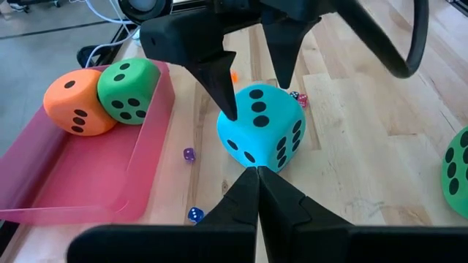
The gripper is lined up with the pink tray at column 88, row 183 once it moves 8.6 in to the left and 4.9 in down.
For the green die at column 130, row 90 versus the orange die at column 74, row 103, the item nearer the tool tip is the green die.
